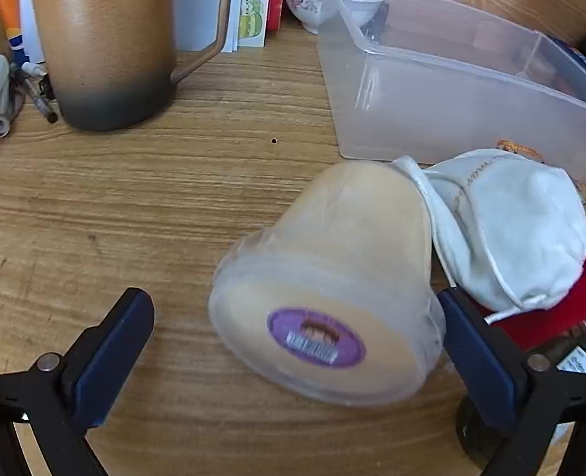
- Which one is more in the foreground, the translucent plastic cup at pixel x=338, y=279 or the lidded brown mug at pixel x=103, y=40?
- The translucent plastic cup
- How far off is the white drawstring pouch at pixel x=512, y=225 from whoever took this picture in m?
- 0.102 m
- When you look at this photo, can you tell me which of the two, point x=118, y=200 or point x=139, y=351, is positioned farther away from the camera that took it?
- Point x=118, y=200
- Is point x=108, y=11 nearer the camera than point x=493, y=402 is? True or false?
- False
- Depth estimate for point x=6, y=214, please. [m]
- 0.133 m
- What depth does the camera see point x=472, y=124 at in m?
- 0.164 m
- How far does the camera sit from point x=462, y=231 in m?
- 0.108 m
